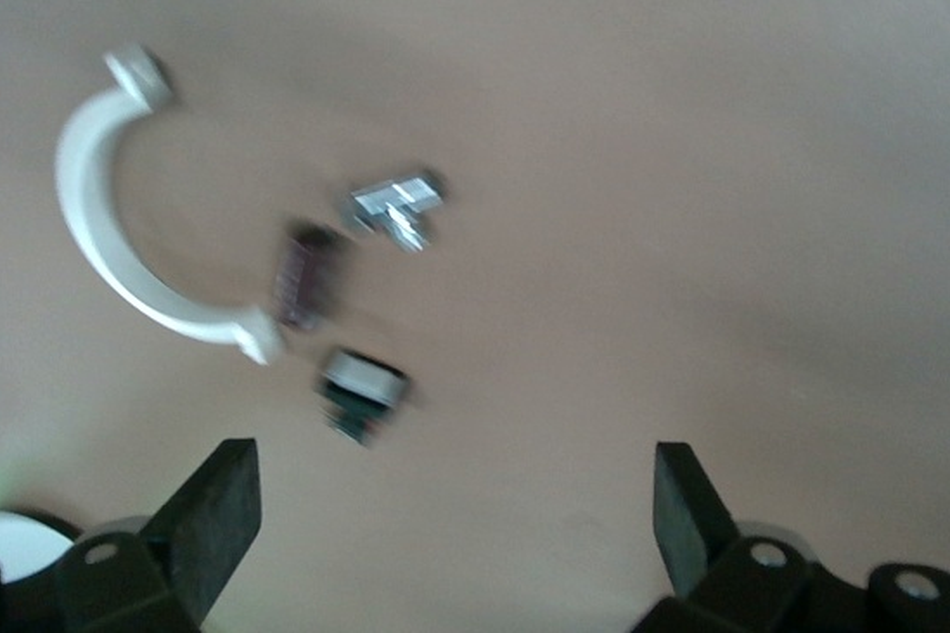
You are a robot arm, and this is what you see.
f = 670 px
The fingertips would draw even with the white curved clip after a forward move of 23.4cm.
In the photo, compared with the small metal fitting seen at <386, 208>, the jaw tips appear lower.
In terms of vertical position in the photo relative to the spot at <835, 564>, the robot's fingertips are further up.
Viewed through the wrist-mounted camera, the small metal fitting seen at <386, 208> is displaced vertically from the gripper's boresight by 5.3cm up.
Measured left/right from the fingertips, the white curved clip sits 22.5cm left.
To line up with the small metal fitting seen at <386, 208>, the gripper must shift left.
